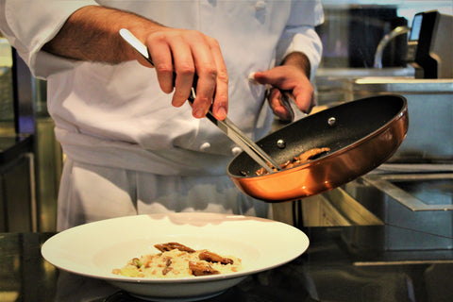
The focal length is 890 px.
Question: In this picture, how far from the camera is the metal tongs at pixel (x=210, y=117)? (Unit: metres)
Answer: That's 1.085 m.

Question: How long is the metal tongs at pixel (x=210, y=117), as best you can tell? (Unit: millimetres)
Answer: close to 261 mm

